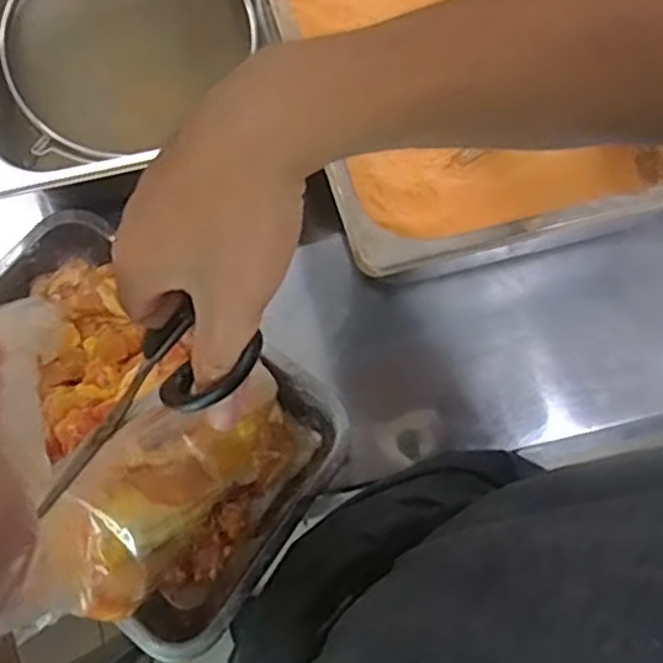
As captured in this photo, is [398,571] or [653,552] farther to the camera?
[398,571]

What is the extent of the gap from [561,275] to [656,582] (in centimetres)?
43.9

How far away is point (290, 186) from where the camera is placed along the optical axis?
27.6 cm

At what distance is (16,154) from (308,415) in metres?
0.329

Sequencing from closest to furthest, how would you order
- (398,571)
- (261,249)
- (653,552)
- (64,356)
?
(653,552)
(261,249)
(398,571)
(64,356)

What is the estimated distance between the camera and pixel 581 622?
0.242 metres

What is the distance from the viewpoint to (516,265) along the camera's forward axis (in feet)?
2.091

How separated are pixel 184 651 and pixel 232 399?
267mm

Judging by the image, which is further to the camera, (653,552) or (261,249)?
(261,249)

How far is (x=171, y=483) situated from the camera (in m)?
0.378

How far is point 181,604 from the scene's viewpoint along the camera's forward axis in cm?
53.1

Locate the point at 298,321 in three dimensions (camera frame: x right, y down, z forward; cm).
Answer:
(-3.2, -1.2, 66.8)

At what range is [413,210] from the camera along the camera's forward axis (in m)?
0.626

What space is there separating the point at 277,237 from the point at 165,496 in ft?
0.558

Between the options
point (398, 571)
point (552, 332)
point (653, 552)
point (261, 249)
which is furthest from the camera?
point (552, 332)

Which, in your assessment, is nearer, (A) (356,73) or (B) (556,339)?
(A) (356,73)

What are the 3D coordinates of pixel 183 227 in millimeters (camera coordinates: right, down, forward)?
(-59, -41, 273)

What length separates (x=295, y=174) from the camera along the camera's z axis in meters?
0.274

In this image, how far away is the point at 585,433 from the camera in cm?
62.3

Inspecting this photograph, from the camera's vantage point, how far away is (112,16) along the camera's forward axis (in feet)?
2.108

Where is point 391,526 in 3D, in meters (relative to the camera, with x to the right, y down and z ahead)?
(0.034, 0.116, 0.453)

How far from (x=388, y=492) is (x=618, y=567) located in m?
0.273

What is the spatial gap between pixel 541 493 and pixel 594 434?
11.82 inches
